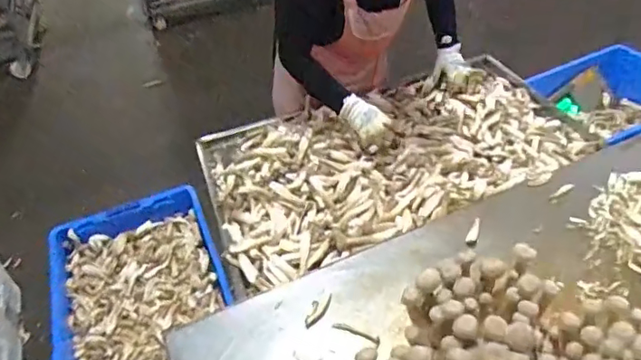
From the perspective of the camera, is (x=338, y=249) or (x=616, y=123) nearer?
(x=338, y=249)

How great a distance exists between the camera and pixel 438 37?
5.624 feet

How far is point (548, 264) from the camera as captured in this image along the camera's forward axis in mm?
1007

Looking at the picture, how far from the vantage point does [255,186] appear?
55.95 inches

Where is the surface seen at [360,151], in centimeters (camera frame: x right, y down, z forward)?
(10.4, -7.4, 142.1)

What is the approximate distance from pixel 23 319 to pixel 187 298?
104.7 centimetres

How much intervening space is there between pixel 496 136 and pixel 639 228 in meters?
0.491

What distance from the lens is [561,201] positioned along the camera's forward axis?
1.120 meters

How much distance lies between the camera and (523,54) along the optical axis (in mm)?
2524

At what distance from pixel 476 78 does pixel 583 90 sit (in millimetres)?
451

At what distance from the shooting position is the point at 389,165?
4.601 ft

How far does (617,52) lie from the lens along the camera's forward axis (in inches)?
71.88

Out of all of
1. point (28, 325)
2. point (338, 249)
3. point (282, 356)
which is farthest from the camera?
point (28, 325)

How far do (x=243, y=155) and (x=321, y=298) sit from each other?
680mm

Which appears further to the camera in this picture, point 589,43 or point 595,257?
point 589,43

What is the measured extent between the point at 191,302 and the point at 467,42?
1757mm

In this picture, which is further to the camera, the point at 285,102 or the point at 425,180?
the point at 285,102

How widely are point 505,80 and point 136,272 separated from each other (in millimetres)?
1217

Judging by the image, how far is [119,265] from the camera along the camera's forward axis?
1.460 metres

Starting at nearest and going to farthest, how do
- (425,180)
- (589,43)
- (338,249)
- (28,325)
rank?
(338,249) < (425,180) < (28,325) < (589,43)

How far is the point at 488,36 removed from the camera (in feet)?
8.104

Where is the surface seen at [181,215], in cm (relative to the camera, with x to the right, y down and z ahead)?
(-40.0, 10.3, 158.0)

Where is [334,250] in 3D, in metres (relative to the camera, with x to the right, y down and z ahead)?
(0.031, 0.153, 1.196)
